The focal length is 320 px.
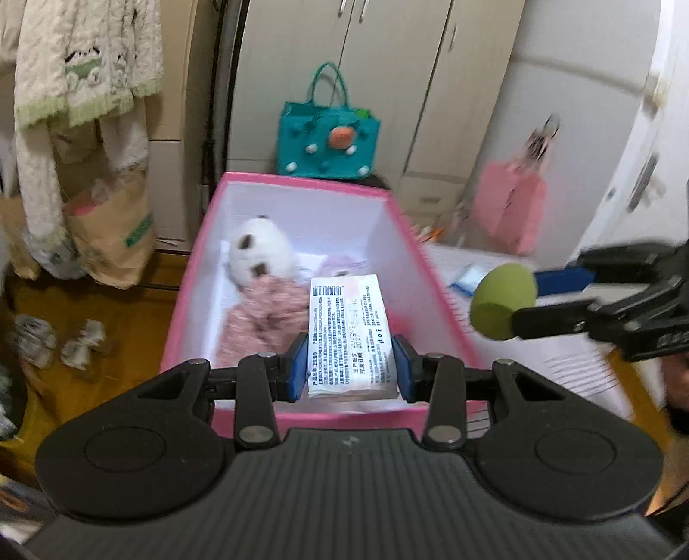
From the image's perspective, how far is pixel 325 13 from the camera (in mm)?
790

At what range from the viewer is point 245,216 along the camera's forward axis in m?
0.383

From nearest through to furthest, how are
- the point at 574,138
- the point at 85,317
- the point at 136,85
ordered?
the point at 136,85 → the point at 574,138 → the point at 85,317

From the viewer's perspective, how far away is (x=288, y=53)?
84.9cm

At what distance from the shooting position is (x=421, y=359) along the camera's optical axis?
12.0 cm

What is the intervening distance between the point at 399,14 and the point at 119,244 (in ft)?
3.939

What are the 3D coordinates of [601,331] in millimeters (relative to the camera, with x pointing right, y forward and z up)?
(127, 121, -33)

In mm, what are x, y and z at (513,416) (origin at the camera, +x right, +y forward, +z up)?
(39, 62, -35)

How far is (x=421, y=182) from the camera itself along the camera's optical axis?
52.37 inches

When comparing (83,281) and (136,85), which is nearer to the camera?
(136,85)

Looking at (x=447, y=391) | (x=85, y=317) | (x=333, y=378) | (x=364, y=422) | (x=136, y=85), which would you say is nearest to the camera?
(x=447, y=391)

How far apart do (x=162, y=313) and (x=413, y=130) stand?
3.885ft

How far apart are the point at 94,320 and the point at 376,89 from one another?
1343mm

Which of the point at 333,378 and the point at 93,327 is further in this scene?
the point at 93,327

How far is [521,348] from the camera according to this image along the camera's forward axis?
38.7 cm

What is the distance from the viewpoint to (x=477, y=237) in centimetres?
128.8

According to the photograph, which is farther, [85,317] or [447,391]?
[85,317]

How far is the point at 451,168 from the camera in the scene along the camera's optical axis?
1.318m

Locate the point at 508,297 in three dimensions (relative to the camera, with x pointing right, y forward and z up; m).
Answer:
(0.093, 0.169, -0.018)

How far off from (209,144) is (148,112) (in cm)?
29.8

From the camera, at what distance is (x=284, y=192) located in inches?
14.74

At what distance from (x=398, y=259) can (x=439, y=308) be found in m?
0.098

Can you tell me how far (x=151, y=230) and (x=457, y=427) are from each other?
124.8 centimetres
